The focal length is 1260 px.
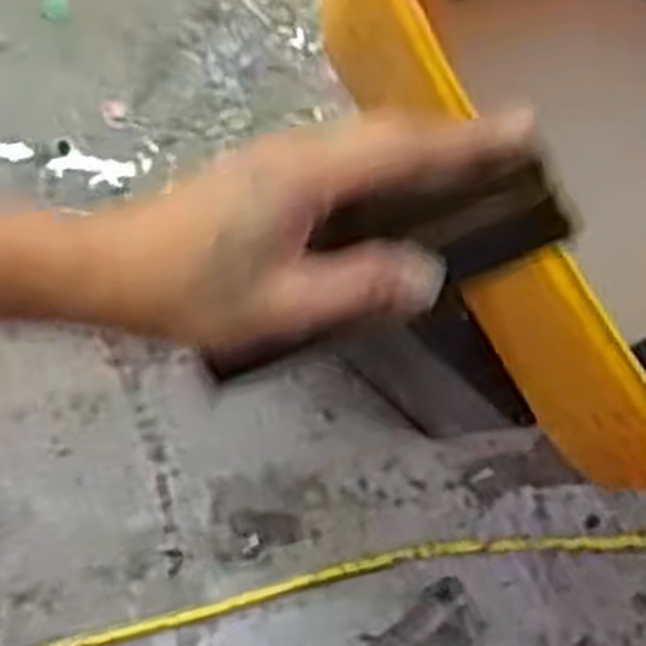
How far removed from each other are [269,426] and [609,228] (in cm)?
49.8

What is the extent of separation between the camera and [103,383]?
116.7 cm

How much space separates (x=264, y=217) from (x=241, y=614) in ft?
2.63

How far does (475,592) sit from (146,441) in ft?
1.10

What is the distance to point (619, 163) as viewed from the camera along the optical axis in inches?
30.35

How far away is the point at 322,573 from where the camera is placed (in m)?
1.19

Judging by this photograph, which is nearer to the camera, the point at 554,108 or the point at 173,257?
the point at 173,257

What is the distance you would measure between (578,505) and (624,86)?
546mm

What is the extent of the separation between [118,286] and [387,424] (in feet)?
2.62

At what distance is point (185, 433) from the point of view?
1173mm

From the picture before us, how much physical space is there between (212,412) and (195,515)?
0.10 m

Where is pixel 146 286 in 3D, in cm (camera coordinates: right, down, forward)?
(-5.9, -1.2, 41.4)

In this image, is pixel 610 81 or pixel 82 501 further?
pixel 82 501

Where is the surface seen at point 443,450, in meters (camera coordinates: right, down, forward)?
(0.111, 0.118, 1.201)

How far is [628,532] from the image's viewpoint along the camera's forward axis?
4.003 ft

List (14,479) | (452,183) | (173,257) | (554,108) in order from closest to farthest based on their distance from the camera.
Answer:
1. (173,257)
2. (452,183)
3. (554,108)
4. (14,479)

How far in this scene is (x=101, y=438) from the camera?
1.16 meters

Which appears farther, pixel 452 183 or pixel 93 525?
pixel 93 525

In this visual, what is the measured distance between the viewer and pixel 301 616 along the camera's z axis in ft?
3.85

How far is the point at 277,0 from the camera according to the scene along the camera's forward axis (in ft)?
4.06

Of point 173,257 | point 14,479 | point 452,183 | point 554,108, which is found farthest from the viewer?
point 14,479

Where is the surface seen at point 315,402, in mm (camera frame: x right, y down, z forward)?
(-8, 74, 1190)

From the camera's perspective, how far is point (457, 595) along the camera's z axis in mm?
1161
